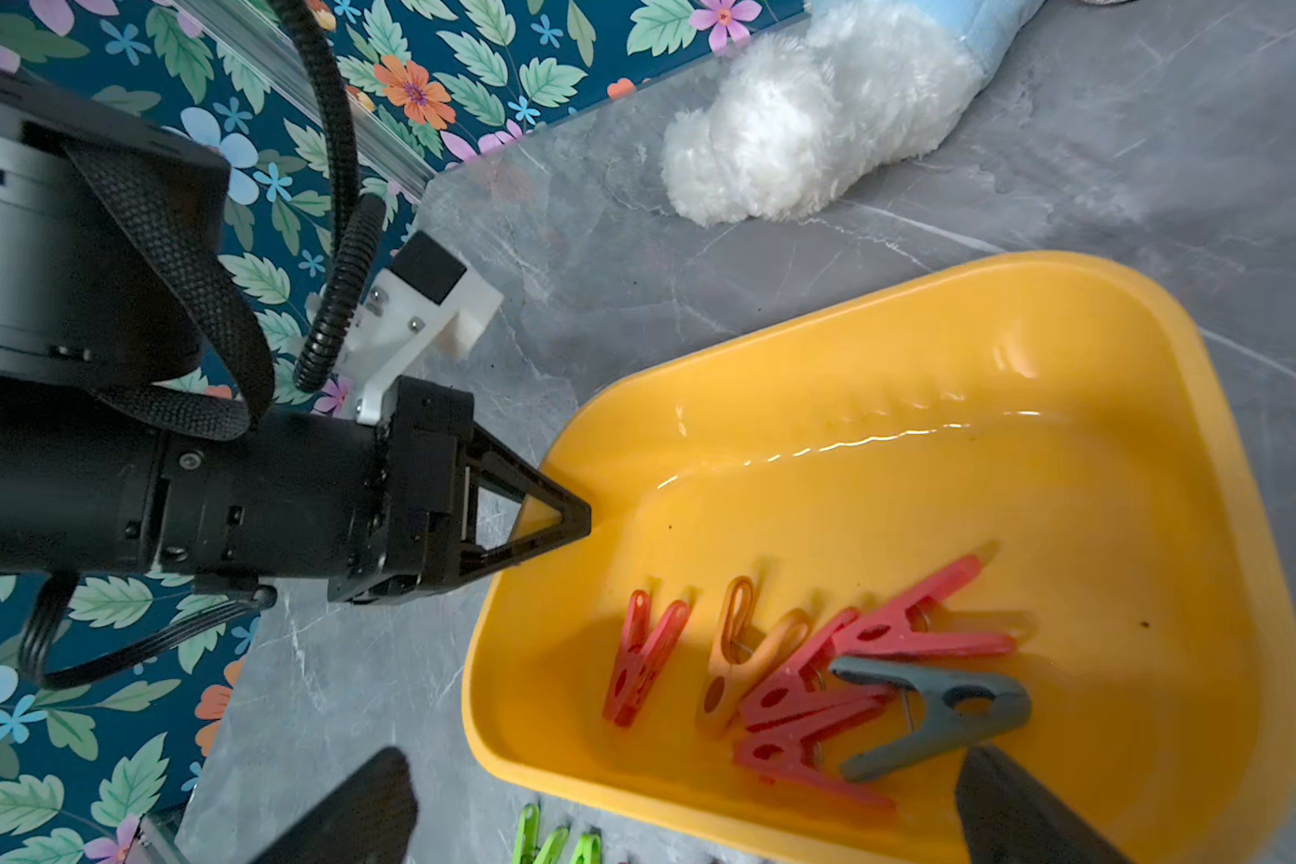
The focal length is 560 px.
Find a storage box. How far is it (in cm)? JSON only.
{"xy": [928, 509], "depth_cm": 24.4}
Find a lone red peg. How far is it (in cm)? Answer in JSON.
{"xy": [640, 664], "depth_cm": 28.4}
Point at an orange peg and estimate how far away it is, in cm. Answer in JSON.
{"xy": [739, 654], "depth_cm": 26.8}
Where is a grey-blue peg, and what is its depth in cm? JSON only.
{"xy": [938, 707], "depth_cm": 20.8}
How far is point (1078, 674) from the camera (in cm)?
19.6
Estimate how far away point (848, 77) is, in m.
0.244
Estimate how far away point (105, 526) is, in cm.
15.1
